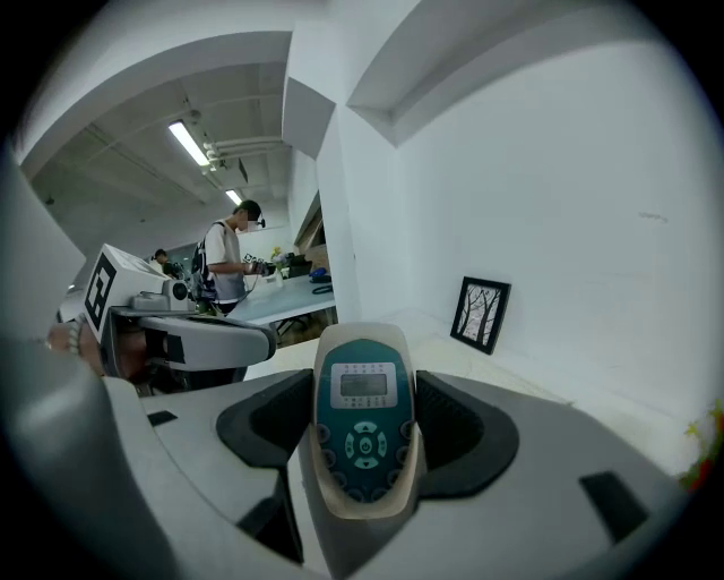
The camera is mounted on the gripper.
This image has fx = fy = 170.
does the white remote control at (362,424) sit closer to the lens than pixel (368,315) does yes
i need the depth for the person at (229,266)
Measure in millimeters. about 1026 mm
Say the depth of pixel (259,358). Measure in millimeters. about 108 mm
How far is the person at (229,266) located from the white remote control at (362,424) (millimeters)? about 1375 mm
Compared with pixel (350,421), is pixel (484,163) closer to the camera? no
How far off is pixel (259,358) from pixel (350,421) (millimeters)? about 80 mm
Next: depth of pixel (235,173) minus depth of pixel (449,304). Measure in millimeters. about 2046 mm
